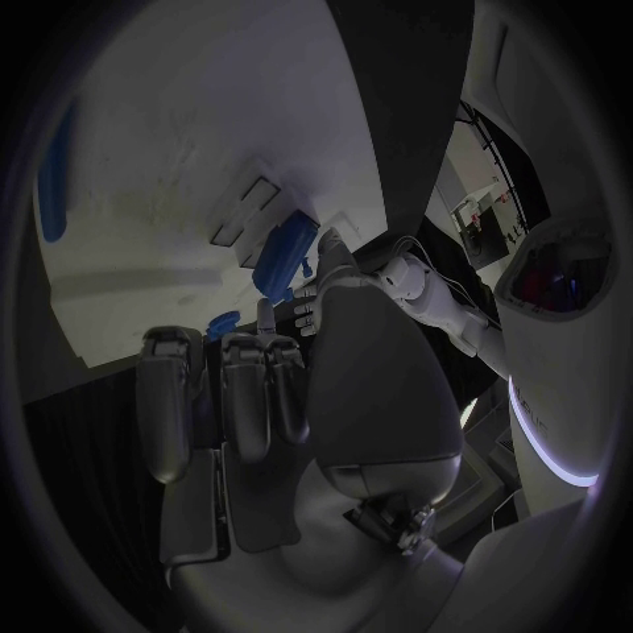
Query: From this vantage point, how far off is the spot at pixel x=223, y=169?
A: 3.2 cm
B: 12.7 cm
C: 5.1 cm
D: 8.0 cm
Result: D
Query: Depth estimate for the spot at pixel x=455, y=309, please.
A: 66.0 cm
B: 26.6 cm
C: 103.9 cm
D: 41.9 cm
Result: D
Query: Compute the depth of the spot at pixel x=249, y=125 in camera coordinates.
A: 3.3 cm
B: 26.0 cm
C: 13.0 cm
D: 6.6 cm
Result: D
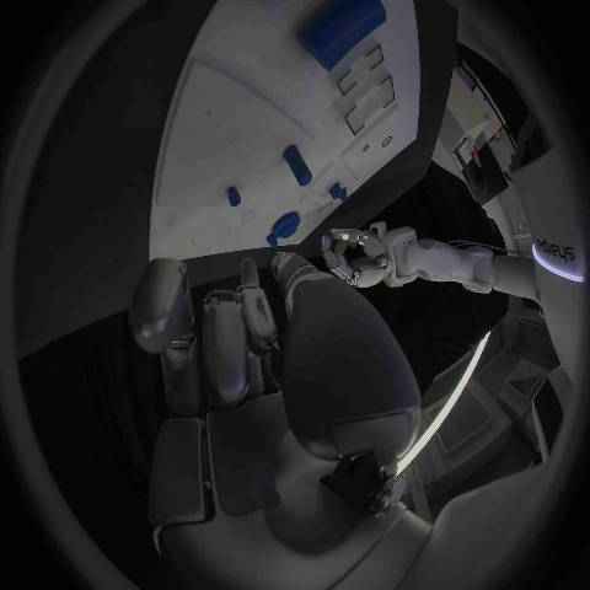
Query: From this vantage point, how far off is the spot at pixel x=262, y=165?
A: 7.9 cm
B: 15.5 cm
Result: B
Query: Depth estimate for the spot at pixel x=164, y=176, please.
A: 7.0 cm
B: 9.9 cm
Result: B
Query: Compute the depth of the spot at pixel x=310, y=153 in camera coordinates.
A: 9.4 cm
B: 17.2 cm
C: 5.2 cm
D: 2.8 cm
Result: B
